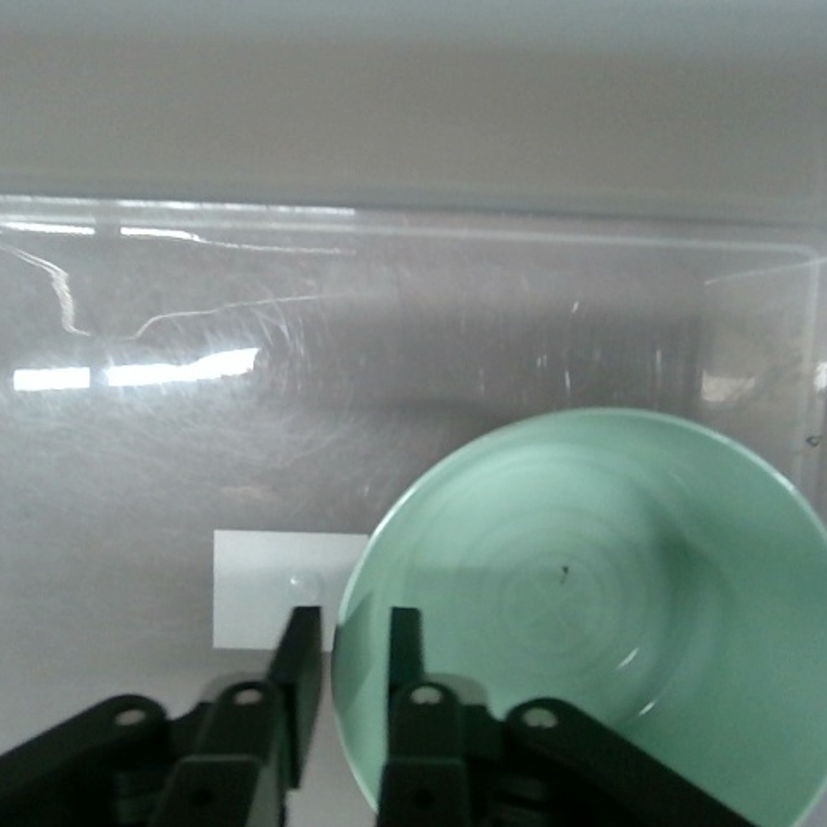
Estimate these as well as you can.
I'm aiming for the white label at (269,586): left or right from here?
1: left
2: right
1
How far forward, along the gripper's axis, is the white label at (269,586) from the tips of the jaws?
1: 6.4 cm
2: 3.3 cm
2
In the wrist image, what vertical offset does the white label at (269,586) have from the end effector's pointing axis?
1.1 cm up
